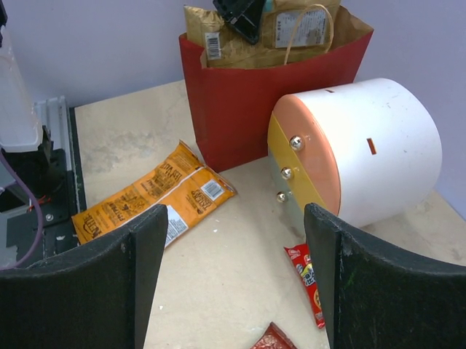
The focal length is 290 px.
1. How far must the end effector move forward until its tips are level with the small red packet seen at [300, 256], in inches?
Approx. 4.9 in
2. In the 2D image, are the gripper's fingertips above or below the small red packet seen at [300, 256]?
Above
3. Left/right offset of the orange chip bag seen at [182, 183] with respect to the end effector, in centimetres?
11.1 cm left
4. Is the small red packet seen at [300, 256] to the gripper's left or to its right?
Right
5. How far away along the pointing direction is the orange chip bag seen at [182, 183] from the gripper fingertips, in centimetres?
Approx. 27.6 cm
